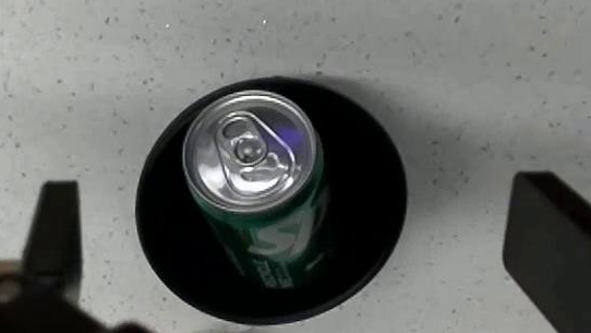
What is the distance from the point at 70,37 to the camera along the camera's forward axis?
1.222 feet

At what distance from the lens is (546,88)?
0.434 metres

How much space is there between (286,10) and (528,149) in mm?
152

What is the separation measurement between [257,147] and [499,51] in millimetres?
159

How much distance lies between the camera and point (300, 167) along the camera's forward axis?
1.043ft

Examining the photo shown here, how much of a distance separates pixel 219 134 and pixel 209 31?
0.268ft

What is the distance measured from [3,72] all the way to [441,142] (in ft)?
0.746

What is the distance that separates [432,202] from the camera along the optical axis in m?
0.450

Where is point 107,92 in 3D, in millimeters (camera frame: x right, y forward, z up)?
(-94, 388, 37)

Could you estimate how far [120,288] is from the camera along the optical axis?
1.436 ft

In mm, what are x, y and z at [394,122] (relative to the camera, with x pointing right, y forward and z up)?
(49, 425, 23)

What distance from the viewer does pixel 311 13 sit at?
0.392 meters

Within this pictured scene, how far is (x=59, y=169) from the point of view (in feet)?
1.314

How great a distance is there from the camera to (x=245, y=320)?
0.390 meters

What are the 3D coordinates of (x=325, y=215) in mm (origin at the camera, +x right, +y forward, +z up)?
(12, 356, -21)

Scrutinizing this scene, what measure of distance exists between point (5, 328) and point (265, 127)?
0.229m

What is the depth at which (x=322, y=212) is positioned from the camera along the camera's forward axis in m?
0.348

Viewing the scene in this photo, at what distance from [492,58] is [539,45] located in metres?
0.023
